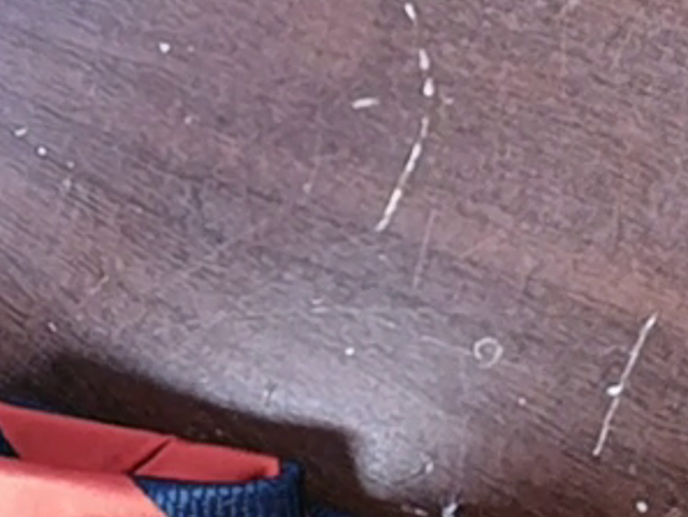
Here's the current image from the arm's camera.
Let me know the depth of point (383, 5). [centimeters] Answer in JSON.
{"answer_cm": 10.4}
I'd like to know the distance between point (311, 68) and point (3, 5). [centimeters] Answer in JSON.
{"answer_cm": 6.4}
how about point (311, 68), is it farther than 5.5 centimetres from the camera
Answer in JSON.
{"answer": true}
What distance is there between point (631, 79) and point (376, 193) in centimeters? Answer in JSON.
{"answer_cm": 3.6}
